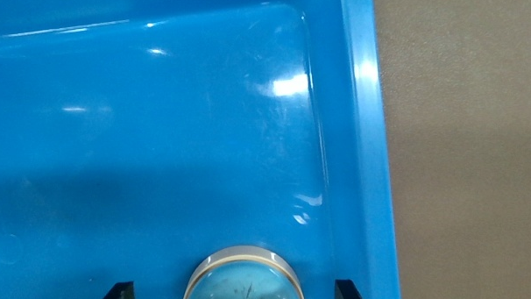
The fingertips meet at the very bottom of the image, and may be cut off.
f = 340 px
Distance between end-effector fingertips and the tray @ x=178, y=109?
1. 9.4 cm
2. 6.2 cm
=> 1
